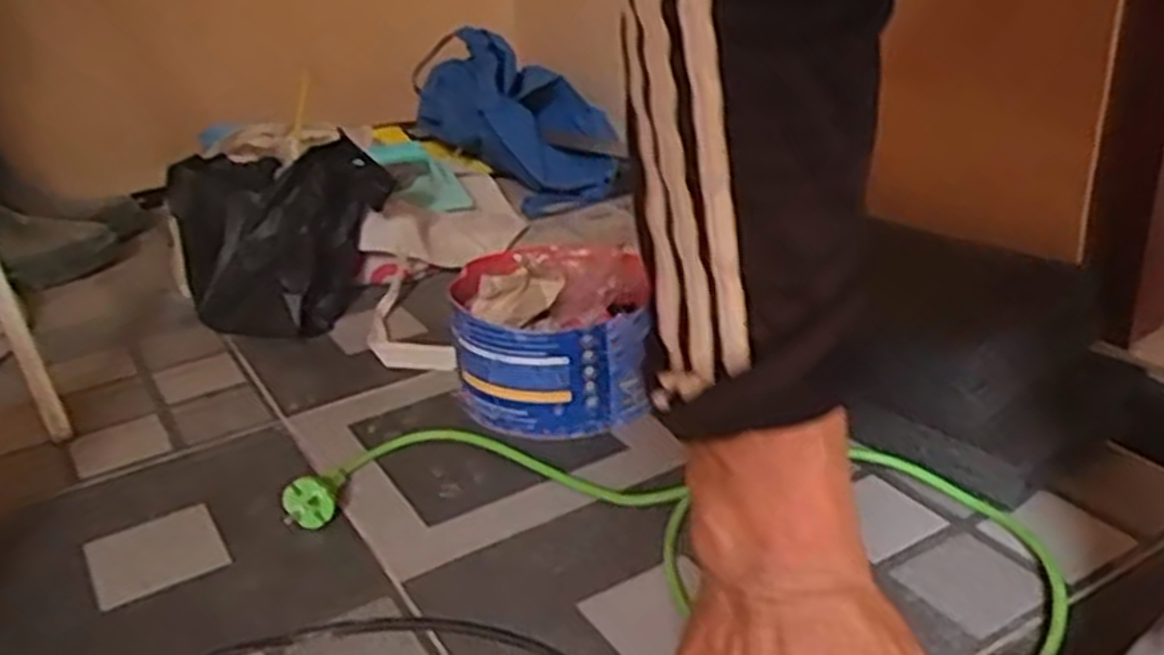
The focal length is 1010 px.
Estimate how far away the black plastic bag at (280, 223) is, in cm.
103.4
